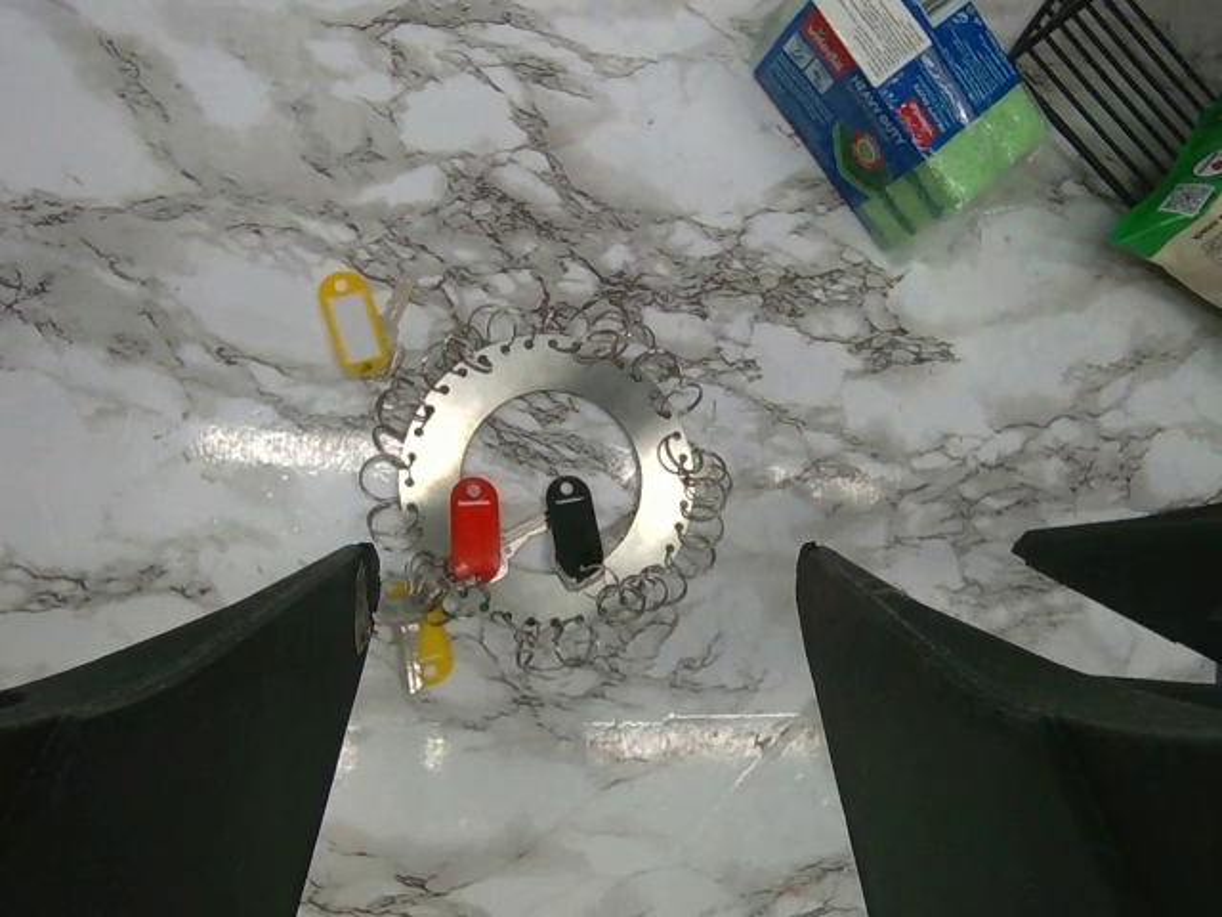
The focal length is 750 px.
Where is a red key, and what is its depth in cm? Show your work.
Location: (472, 530)
Edge pixels: (477, 478), (477, 581)
Span in the image = 581 - 478 = 103 px
Physical span ≈ 4.6 cm
Depth = focal length × physical span / span in the image = 750 × 4.6 / 103 = 33.5 cm
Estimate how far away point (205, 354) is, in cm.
32.0
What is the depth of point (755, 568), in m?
0.380
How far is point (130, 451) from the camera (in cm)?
31.1
